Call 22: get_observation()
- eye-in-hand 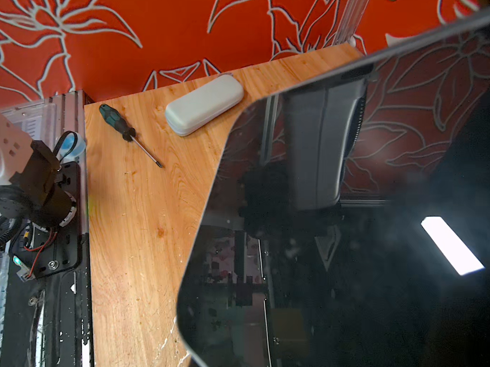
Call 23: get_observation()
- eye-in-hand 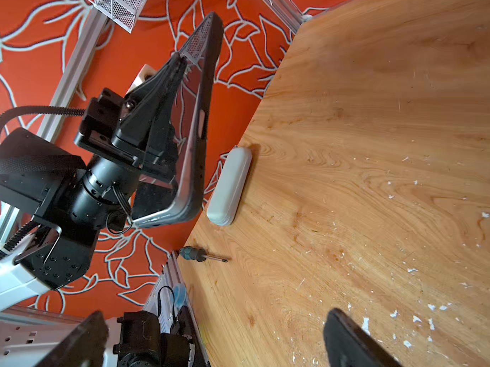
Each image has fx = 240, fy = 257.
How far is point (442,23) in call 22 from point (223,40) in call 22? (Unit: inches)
17.9 in.
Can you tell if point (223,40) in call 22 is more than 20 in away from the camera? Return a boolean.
True
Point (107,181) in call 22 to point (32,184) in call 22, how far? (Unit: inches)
6.2 in.
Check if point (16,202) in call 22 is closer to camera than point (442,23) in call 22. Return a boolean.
True
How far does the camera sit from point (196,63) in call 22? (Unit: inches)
24.8 in.
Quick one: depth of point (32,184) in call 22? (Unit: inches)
10.7 in.
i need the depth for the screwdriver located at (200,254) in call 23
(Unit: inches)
22.0 in.
